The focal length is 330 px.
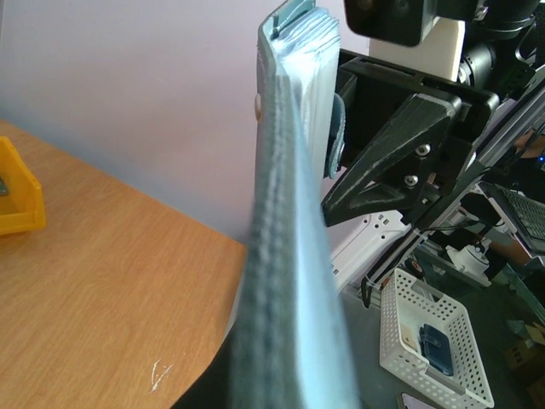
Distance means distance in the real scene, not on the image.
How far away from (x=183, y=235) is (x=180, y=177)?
0.474 feet

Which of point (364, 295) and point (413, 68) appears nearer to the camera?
point (413, 68)

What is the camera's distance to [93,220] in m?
0.63

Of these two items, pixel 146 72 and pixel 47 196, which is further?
pixel 146 72

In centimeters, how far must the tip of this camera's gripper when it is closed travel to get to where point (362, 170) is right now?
8.7

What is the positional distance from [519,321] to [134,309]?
12.260ft

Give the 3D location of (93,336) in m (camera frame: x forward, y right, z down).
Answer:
(0.465, -0.249, 0.190)

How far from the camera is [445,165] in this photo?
0.20 m

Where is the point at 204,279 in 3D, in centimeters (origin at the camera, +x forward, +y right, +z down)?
(65.2, -12.7, 15.2)

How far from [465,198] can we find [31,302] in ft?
2.62

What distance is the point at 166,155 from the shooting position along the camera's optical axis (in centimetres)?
76.1

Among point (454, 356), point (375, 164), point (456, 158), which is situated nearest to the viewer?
point (375, 164)

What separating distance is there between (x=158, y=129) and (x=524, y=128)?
2.442 feet

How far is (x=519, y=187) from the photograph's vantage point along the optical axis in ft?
2.53

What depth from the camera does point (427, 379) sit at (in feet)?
2.15

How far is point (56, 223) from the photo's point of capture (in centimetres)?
58.1

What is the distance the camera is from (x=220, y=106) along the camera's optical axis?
0.70 metres

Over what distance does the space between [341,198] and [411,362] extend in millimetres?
644

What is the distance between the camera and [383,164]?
0.16m

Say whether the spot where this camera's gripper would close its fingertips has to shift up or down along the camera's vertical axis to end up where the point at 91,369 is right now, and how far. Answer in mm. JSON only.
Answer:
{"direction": "down", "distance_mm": 185}

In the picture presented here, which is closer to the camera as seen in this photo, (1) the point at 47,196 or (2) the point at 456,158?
(2) the point at 456,158

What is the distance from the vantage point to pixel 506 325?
9.725ft

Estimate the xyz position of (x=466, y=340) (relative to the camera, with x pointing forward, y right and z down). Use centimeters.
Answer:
(78.6, 46.8, 32.9)

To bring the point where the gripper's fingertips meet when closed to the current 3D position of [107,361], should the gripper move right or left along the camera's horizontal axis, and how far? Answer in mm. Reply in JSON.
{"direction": "left", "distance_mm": 221}

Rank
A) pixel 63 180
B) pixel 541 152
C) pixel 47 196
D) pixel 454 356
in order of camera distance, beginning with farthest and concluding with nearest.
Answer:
pixel 454 356, pixel 63 180, pixel 47 196, pixel 541 152

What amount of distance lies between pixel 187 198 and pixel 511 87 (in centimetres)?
67.5

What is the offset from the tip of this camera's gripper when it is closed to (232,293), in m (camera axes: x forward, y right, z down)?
(0.565, -0.074, 0.147)
